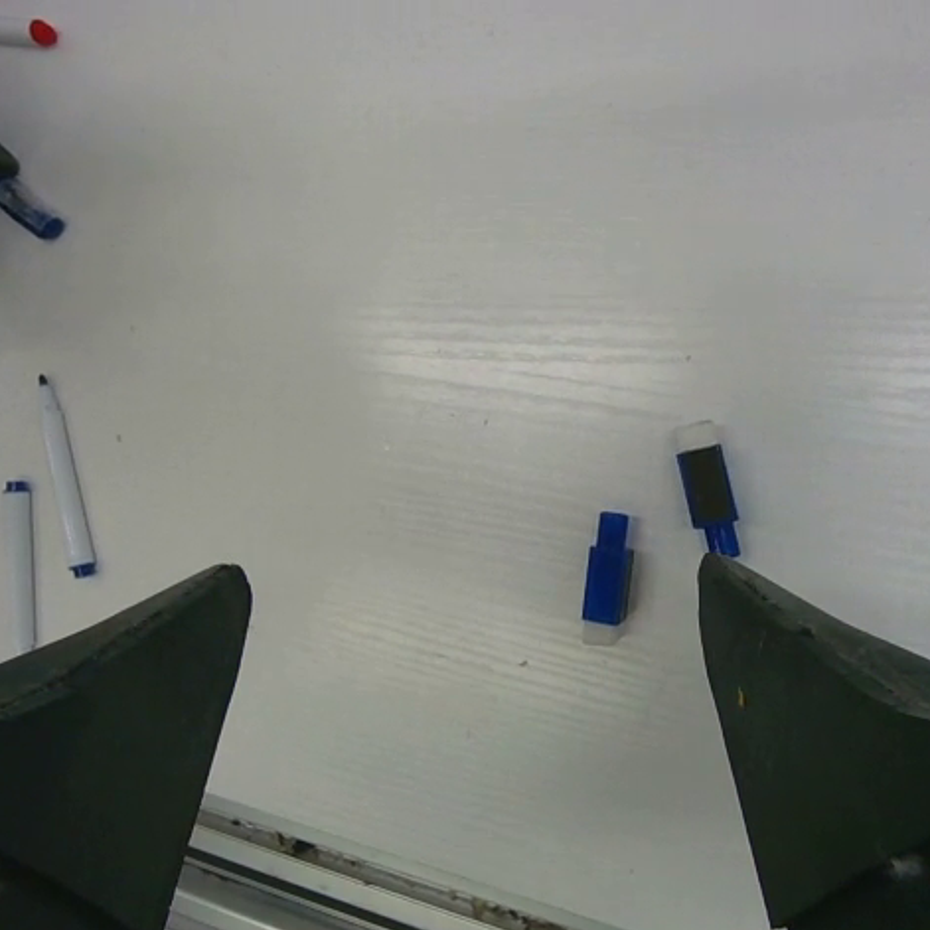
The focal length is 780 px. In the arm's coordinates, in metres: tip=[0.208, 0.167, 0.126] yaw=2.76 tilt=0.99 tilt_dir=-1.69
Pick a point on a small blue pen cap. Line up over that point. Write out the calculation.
Small blue pen cap: pixel (609, 567)
Where the gripper would land: (594, 560)
Gap right in the image ≈ 0.004 m
Gap up in the image ≈ -0.002 m
Image right, in the arm's axes = (cos(yaw), sin(yaw)) = (cos(2.76), sin(2.76)) = (-0.928, 0.372)
Image up, in the arm's axes = (-sin(yaw), cos(yaw)) = (-0.372, -0.928)
Move = gap right × image right + gap up × image up = 0.004 × (-0.928, 0.372) + (-0.002) × (-0.372, -0.928) = (-0.003, 0.003) m
Goal = tip + move = (0.208, 0.167) + (-0.003, 0.003) = (0.205, 0.170) m
Distance to move = √((-0.003)² + 0.003²) = 0.004 m
Lined up to begin with (within 0.02 m)? 0.004 < 0.02, so yes
